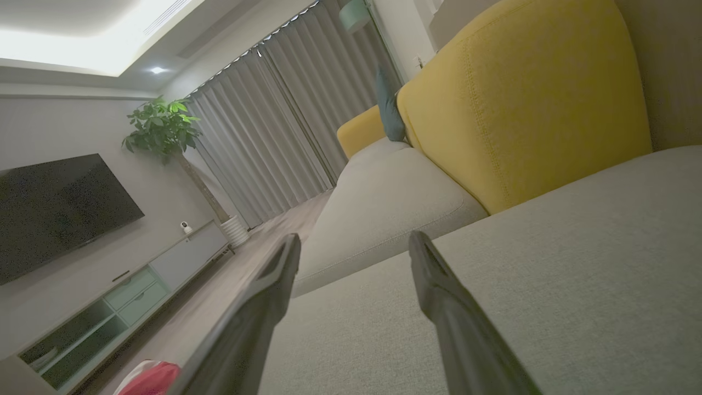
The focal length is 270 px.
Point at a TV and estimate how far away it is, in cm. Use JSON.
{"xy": [55, 208], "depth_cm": 199.0}
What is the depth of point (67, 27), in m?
2.217
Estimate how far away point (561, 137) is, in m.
0.482
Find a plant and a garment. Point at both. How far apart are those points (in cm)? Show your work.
Plant: pixel (165, 127), depth ≈ 304.2 cm
Garment: pixel (154, 378), depth ≈ 39.0 cm
Gap in the image plane ≈ 224.2 cm
Depth gap = 304.2 - 39.0 = 265.2 cm
Distance = √(gap in the image plane² + depth gap²) = √(224.2² + 265.2²) = 347.3 cm
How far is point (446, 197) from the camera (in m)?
0.687
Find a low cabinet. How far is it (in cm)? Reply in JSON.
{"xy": [110, 307], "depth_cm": 185.6}
